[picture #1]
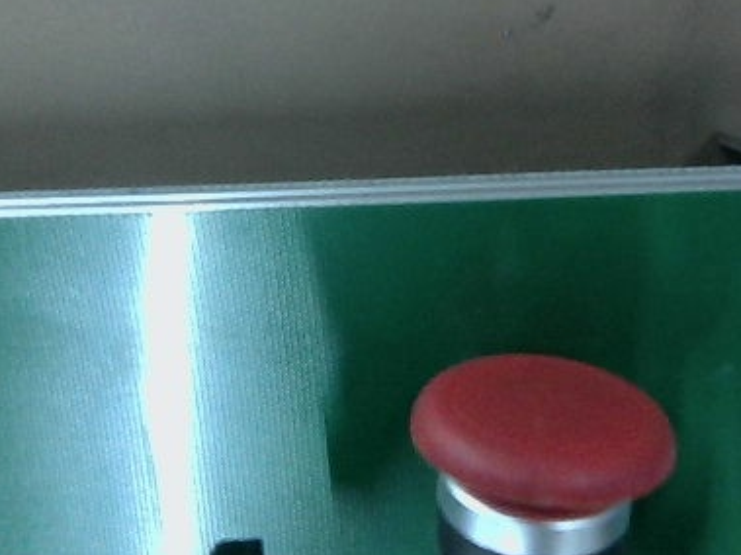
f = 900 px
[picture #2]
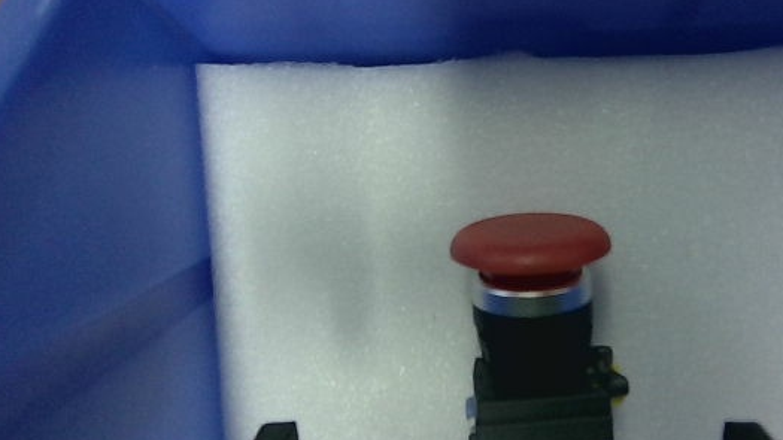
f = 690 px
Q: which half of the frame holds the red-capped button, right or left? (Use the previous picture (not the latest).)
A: right
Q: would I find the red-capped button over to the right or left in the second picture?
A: right
